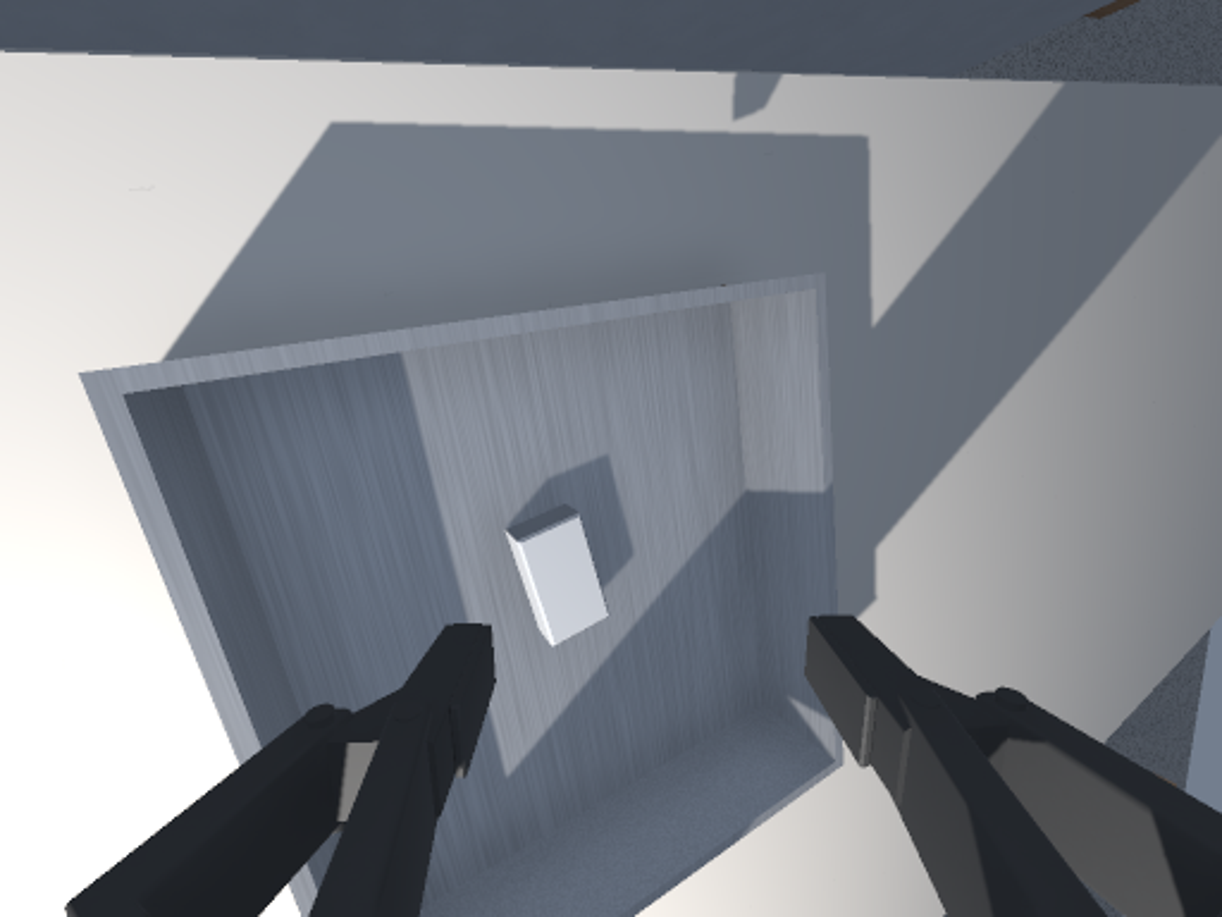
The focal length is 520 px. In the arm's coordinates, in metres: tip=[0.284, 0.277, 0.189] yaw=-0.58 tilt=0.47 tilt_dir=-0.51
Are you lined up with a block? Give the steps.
Block: pixel (559, 571)
Where the gripper would land: (486, 500)
Gap right in the image ≈ 0.029 m
Gap up in the image ≈ -0.036 m
Image right, in the arm's axes = (cos(yaw), sin(yaw)) = (cos(-0.58), sin(-0.58)) = (0.836, -0.548)
Image up, in the arm's axes = (-sin(yaw), cos(yaw)) = (0.548, 0.836)
Move = gap right × image right + gap up × image up = 0.029 × (0.836, -0.548) + (-0.036) × (0.548, 0.836) = (0.005, -0.046) m
Goal = tip + move = (0.284, 0.277) + (0.005, -0.046) = (0.289, 0.231) m
Length of the move = √(0.005² + (-0.046)²) = 0.046 m
Lined up (within 0.02 m)? 0.046 ≥ 0.02, so no
